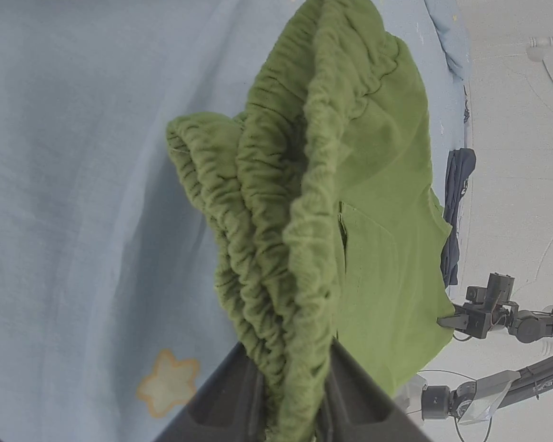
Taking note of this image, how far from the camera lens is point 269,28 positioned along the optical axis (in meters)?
0.116

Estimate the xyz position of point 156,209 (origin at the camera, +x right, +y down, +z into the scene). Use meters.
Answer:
(-0.047, -0.004, 0.091)

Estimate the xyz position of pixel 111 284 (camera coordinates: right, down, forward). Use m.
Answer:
(-0.060, 0.024, 0.080)

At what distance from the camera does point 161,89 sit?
0.084 meters

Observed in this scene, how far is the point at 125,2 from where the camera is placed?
66 millimetres

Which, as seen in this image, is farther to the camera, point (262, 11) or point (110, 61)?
point (262, 11)

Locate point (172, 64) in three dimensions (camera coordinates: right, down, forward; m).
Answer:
(-0.043, -0.062, 0.084)

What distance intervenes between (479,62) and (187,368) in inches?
62.75

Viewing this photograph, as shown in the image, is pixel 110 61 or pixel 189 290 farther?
pixel 189 290

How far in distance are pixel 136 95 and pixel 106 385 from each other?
11.4 centimetres

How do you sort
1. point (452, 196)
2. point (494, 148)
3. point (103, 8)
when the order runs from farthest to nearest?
point (494, 148) → point (452, 196) → point (103, 8)

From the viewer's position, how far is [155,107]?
83 mm

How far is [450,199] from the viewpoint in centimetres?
57.0

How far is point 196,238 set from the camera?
10.5 cm

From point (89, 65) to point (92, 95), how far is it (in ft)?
0.037

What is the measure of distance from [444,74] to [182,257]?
83.2 cm

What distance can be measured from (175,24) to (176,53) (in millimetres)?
14

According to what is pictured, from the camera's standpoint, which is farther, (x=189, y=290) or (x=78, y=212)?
(x=189, y=290)

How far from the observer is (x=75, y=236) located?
0.071 meters

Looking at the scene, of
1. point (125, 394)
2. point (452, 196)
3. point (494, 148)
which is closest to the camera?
point (125, 394)

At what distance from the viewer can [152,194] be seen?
8.8 cm

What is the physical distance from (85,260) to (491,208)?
1.170 m

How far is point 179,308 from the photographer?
0.335ft
